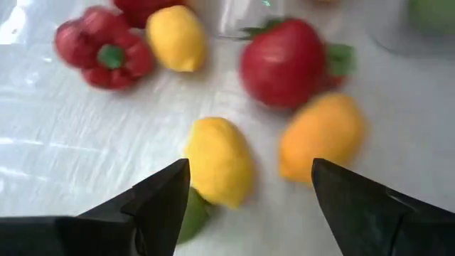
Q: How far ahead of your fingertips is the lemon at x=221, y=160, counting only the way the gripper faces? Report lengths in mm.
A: 40
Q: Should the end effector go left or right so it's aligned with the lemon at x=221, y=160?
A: left
